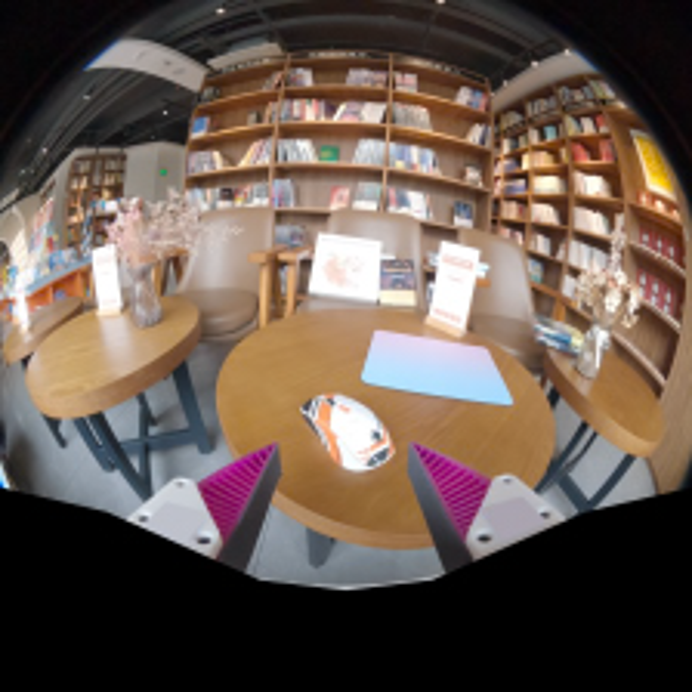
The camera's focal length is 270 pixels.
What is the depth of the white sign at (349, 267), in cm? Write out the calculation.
True span ~ 27.5 cm
Edge pixels: (314, 264), (379, 271)
Span in pixels = sqrt((379 - 314)**2 + (271 - 264)**2) = 65 px
Depth = focal length * true span / span in pixels = 270 * 27.5 / 65 = 114.2 cm
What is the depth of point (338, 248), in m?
1.117
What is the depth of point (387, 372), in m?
0.443
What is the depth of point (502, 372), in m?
0.473
